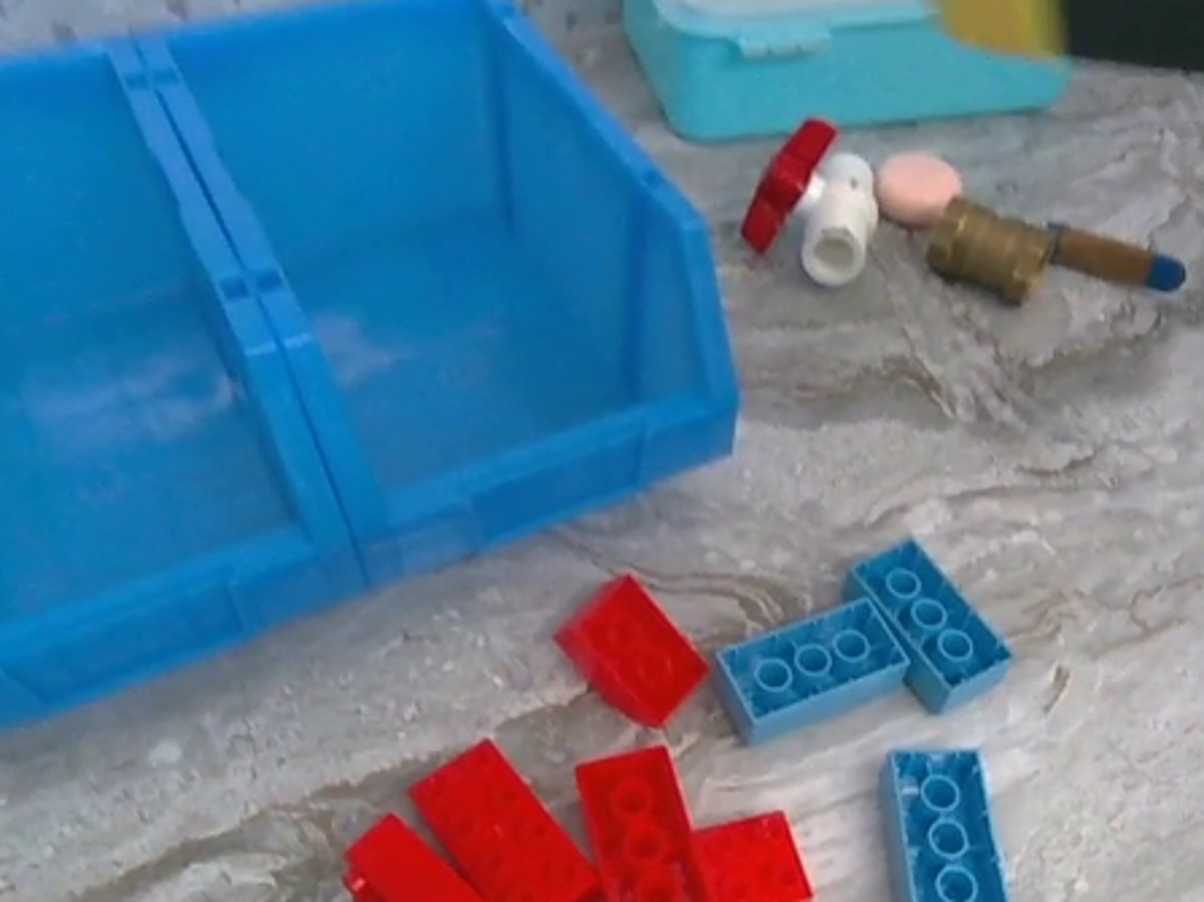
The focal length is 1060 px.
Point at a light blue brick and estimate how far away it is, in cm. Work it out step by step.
Position in the image: (949, 871)
Edge pixels: (889, 858), (995, 843)
Size in pixels = sqrt((995 - 889)**2 + (858 - 843)**2) = 107 px
Real size ~ 3.6 cm
Depth = focal length * real size / size in pixels = 1060 * 3.6 / 107 = 35.7 cm
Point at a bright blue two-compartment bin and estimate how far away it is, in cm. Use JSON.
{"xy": [249, 319], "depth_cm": 33.0}
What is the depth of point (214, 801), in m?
0.35
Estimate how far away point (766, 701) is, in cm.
37.6
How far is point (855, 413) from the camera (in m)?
0.49
